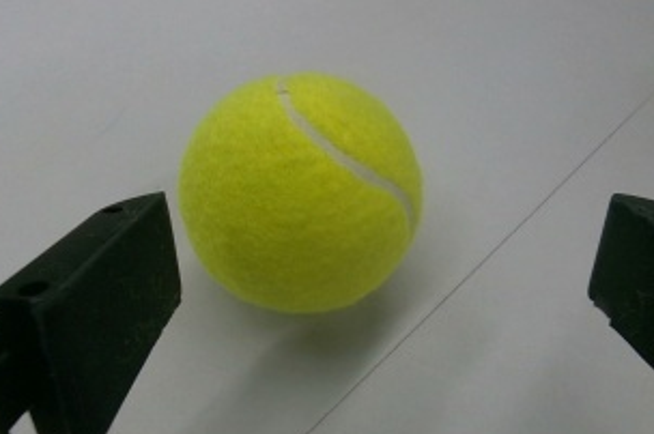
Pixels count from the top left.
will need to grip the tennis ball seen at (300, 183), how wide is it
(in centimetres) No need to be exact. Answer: 6 centimeters
